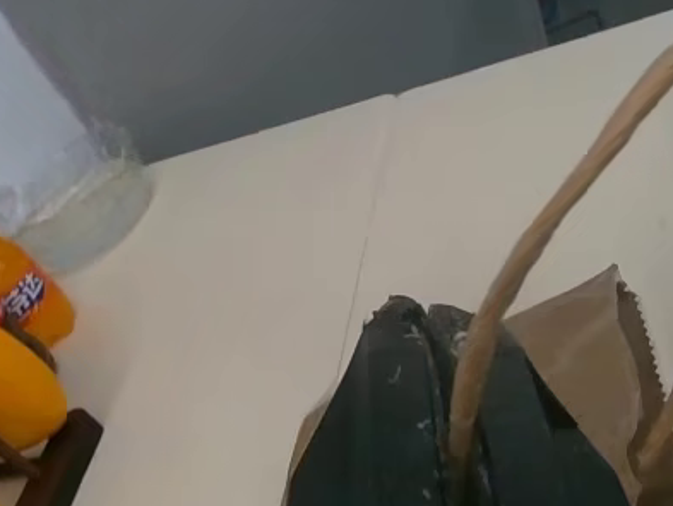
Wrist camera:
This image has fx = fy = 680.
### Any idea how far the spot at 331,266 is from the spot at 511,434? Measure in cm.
39.9 centimetres

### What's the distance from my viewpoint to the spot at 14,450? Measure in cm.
38.8 centimetres

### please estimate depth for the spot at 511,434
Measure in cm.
6.4 centimetres

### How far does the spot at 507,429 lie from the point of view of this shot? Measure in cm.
6.4 centimetres

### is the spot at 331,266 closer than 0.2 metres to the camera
no

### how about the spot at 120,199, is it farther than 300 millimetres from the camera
yes

